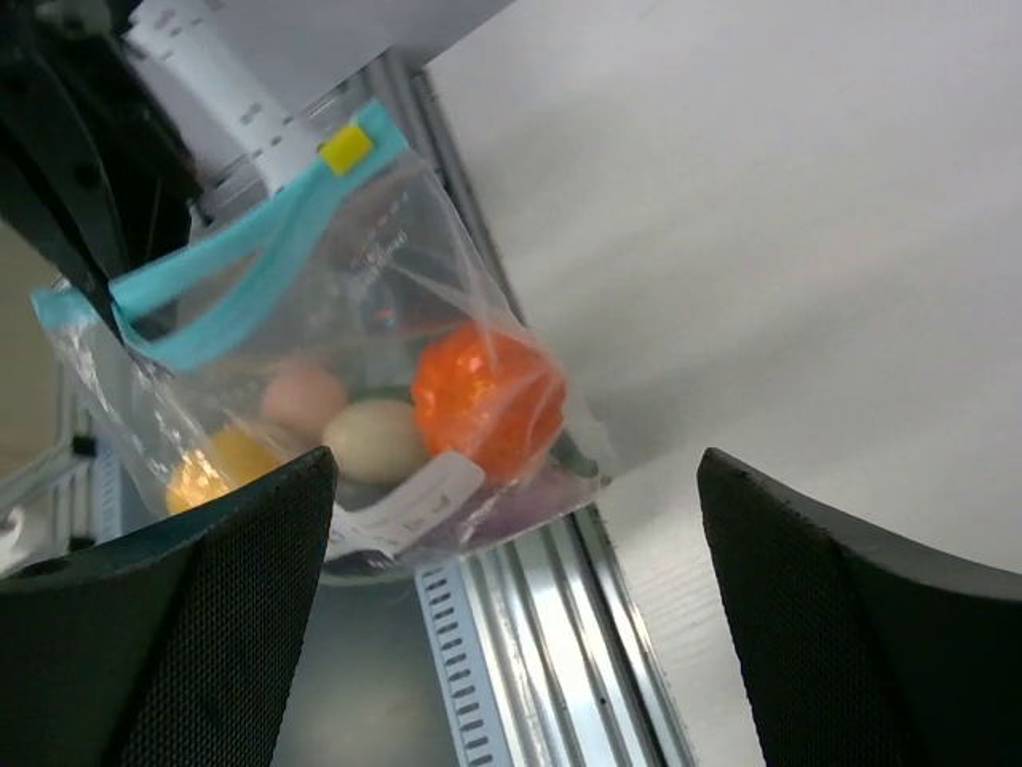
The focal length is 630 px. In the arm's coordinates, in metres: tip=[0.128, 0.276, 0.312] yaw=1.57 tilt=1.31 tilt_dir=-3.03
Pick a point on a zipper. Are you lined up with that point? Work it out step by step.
Zipper: at (264, 232)
Where the gripper would land, going straight down: (709, 575)
Offset right in the image ≈ -0.089 m
Offset up in the image ≈ 0.089 m
Image right, in the arm's axes = (cos(yaw), sin(yaw)) = (cos(1.57), sin(1.57)) = (0.001, 1.000)
Image up, in the arm's axes = (-sin(yaw), cos(yaw)) = (-1.000, 0.001)
Move = offset right * image right + offset up * image up = -0.089 * (0.001, 1.000) + 0.089 * (-1.000, 0.001) = (-0.089, -0.089) m
Target = tip + move = (0.128, 0.276) + (-0.089, -0.089) = (0.039, 0.187) m
Length of the move = sqrt((-0.089)^2 + (-0.089)^2) = 0.126 m
Lined up (within 0.02 m)? 0.126 >= 0.02, so no
